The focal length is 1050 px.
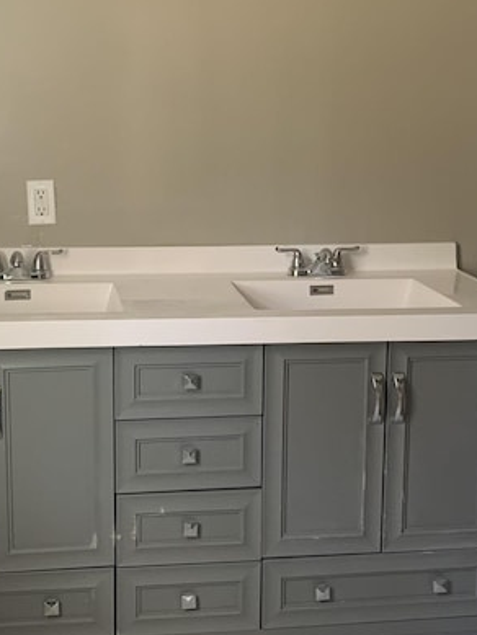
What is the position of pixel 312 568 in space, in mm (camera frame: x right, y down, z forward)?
(172, 587, 2505)

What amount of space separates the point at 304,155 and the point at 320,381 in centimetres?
68

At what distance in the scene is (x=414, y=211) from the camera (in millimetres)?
2878

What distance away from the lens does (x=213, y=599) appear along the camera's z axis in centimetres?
248

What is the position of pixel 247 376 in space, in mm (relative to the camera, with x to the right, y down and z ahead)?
(19, 132, 2386)

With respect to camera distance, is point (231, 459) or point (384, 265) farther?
point (384, 265)

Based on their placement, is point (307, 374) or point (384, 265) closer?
point (307, 374)

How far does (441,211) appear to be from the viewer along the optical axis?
114 inches

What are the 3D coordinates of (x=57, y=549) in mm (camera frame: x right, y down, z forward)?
(-409, 522, 2385)

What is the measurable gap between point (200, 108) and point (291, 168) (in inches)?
11.6

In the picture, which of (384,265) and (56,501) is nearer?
(56,501)

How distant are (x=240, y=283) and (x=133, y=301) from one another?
37 cm

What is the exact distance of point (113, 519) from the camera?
7.87ft

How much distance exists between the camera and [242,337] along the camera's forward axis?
7.68ft

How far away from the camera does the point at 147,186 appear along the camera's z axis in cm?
273

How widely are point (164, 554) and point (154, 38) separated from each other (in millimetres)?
1279

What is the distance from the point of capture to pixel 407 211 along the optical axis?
2873 millimetres

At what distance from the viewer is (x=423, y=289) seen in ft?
8.97

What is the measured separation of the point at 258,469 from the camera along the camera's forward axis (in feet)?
8.00

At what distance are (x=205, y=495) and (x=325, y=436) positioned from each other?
309 millimetres

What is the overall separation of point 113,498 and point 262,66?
1170 mm
